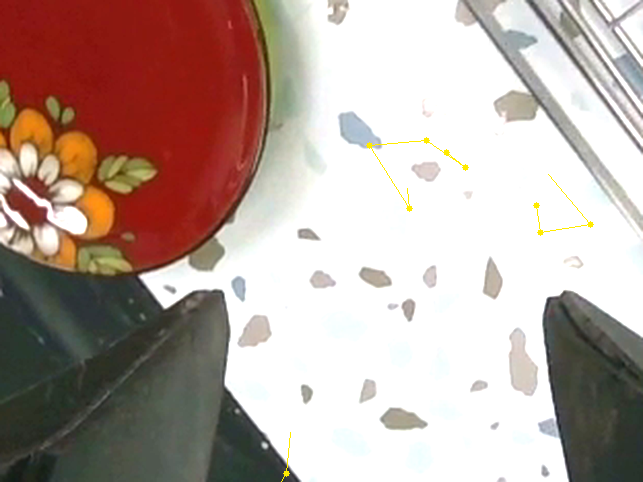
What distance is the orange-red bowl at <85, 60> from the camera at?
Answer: Approx. 31.0 cm.
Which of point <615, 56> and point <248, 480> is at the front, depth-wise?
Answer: Point <615, 56>.
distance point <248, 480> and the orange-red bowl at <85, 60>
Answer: Approx. 20.5 cm.
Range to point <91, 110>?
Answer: Approx. 31.6 cm.
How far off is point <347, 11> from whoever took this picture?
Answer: Approx. 29.5 cm.
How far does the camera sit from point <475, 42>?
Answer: Approx. 28.5 cm.
